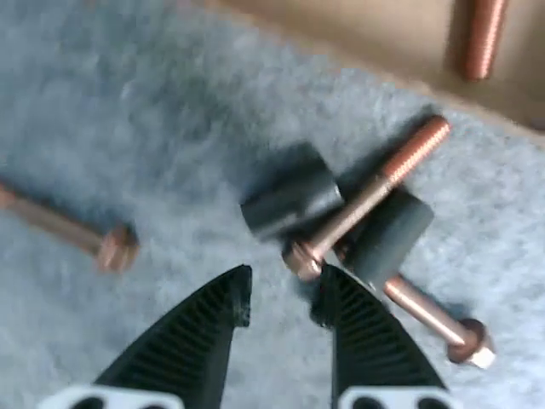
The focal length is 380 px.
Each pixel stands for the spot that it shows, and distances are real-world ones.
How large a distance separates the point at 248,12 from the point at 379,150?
6.4 cm

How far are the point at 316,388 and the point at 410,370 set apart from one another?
10.7 centimetres

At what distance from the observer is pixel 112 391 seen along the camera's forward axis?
0.237 ft

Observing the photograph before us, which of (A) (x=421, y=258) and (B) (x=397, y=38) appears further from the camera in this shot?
(A) (x=421, y=258)

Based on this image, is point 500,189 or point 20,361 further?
point 20,361

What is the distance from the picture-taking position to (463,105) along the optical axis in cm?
13.2

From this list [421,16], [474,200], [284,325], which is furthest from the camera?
[284,325]

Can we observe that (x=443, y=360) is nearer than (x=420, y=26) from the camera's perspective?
No

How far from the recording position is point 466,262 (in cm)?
15.3

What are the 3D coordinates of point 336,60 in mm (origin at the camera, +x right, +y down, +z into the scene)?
(18, -48, 129)

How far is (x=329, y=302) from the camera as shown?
110 mm

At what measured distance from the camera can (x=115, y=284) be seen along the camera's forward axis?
0.527ft

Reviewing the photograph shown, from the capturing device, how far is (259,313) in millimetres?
164

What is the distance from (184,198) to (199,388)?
0.081 meters

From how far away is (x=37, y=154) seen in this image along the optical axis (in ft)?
0.469

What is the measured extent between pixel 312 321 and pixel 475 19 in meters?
0.125

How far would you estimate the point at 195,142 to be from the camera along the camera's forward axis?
0.459 feet

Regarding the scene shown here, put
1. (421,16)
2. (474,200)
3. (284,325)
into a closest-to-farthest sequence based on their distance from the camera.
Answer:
1. (421,16)
2. (474,200)
3. (284,325)

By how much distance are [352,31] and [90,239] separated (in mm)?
119

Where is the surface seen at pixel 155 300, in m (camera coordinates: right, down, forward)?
(-0.054, 0.040, 0.163)

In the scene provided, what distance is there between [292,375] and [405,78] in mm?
133

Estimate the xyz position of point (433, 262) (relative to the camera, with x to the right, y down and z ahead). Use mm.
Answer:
(60, 23, 153)

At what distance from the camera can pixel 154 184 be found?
14.6 cm
